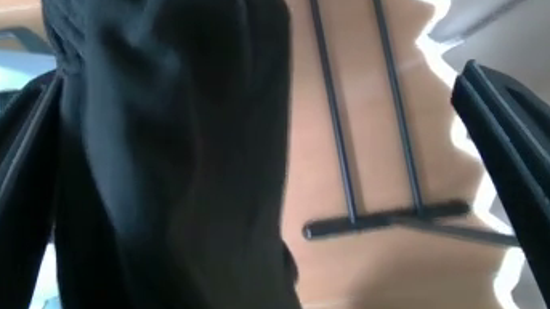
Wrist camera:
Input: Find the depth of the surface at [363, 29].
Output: It's 1.28 metres away.
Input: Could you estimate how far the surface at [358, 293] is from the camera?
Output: Somewhere near 1.23 metres.
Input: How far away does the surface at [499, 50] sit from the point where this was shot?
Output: Looks like 1.14 metres.
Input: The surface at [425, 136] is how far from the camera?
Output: Around 1.27 metres.
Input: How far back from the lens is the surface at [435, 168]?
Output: About 1.27 metres.
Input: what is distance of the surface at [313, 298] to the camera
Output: Close to 1.22 metres.
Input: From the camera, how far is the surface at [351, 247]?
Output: About 1.24 metres.
